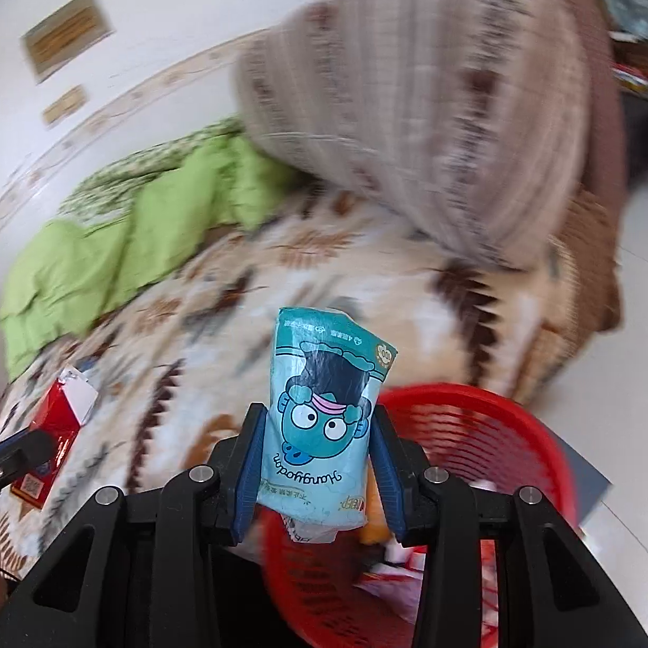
I'd like to know the width of the teal snack pouch. No need to be exact.
I'd estimate 35 mm.

The red slatted plastic basket is how far from the camera? No need to be exact.
Approximately 230 mm.

Compute the norm of the vector from the teal snack pouch @ <331, 366> to the red slatted plastic basket @ <468, 430>. No need to be exact.
That's roughly 182 mm.

Distance from camera: which is greater, the teal snack pouch or the leaf-patterned blanket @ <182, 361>?
The leaf-patterned blanket, it's more distant.

